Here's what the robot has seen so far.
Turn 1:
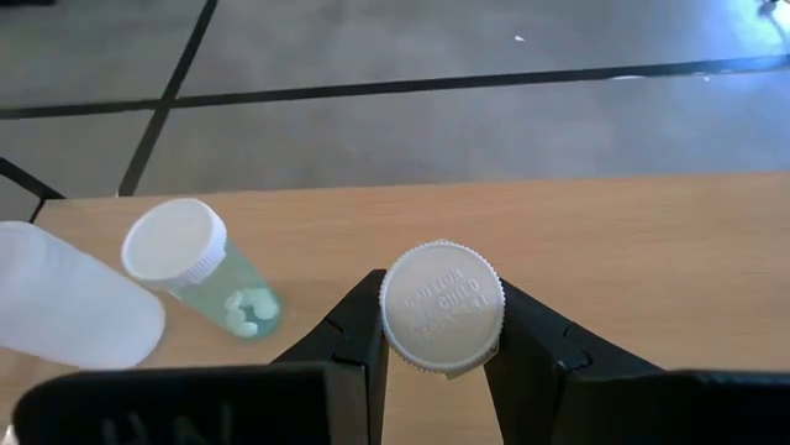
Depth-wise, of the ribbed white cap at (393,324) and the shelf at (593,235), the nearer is the ribbed white cap.
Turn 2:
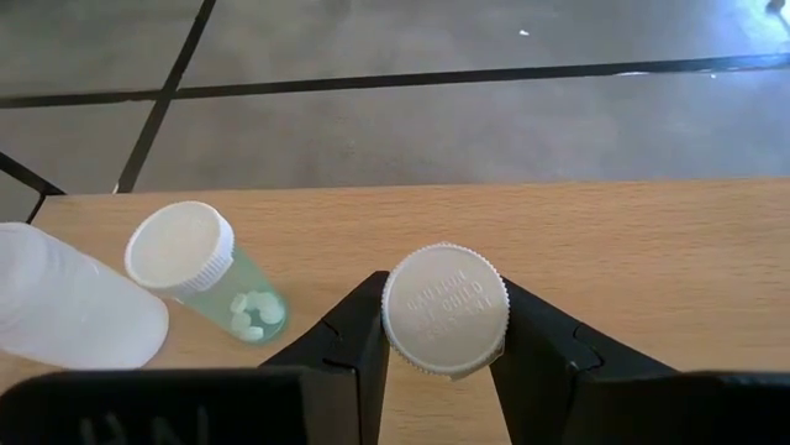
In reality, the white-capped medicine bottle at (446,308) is 26 millimetres wide.
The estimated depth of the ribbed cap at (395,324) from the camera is 83 millimetres.
